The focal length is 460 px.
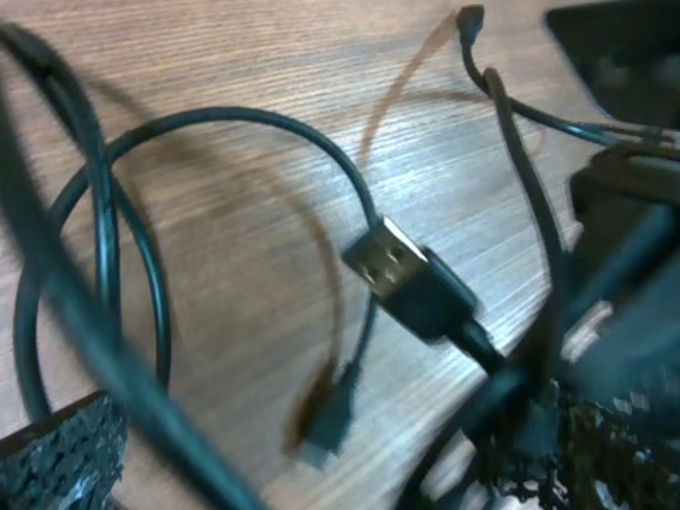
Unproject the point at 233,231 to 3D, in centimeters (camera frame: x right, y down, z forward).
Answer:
(-4.7, -1.0, 20.4)

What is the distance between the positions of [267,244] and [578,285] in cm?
13.4

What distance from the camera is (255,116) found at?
0.691 ft

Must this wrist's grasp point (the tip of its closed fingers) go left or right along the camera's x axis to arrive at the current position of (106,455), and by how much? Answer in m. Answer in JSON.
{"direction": "left", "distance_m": 0.046}

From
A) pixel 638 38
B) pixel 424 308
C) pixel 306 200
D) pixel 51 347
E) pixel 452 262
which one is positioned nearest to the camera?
pixel 638 38

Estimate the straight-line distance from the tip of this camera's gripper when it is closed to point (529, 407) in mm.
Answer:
45

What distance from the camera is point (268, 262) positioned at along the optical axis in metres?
0.212

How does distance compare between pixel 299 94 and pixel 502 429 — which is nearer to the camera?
pixel 502 429

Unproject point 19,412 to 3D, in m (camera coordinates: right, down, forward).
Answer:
(-0.111, 0.054, 0.159)

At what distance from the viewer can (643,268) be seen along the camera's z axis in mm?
119

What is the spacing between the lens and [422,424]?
0.259 metres

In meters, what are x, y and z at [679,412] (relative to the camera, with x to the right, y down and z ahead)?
(0.085, 0.040, 0.112)

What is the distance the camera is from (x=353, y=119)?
242mm

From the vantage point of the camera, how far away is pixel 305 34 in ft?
0.746

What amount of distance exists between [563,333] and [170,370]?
0.480ft

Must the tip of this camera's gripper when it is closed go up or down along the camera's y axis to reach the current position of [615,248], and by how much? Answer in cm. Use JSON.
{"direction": "up", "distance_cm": 3.6}

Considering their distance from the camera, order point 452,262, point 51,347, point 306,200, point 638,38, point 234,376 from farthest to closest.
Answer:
point 452,262 → point 306,200 → point 234,376 → point 51,347 → point 638,38

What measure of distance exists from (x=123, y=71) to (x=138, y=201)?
52mm

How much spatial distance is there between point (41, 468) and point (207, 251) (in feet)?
0.428

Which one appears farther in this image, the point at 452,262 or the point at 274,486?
the point at 452,262

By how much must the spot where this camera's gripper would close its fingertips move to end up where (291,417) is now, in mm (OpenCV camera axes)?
(-24, 42, 120)

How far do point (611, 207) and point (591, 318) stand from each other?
0.034m

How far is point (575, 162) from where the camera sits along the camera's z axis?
35.6 cm

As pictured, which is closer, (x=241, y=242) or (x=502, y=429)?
(x=502, y=429)

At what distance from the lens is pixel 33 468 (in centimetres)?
6.9

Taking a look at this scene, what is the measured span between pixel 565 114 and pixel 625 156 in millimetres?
240

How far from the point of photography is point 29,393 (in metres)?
0.160
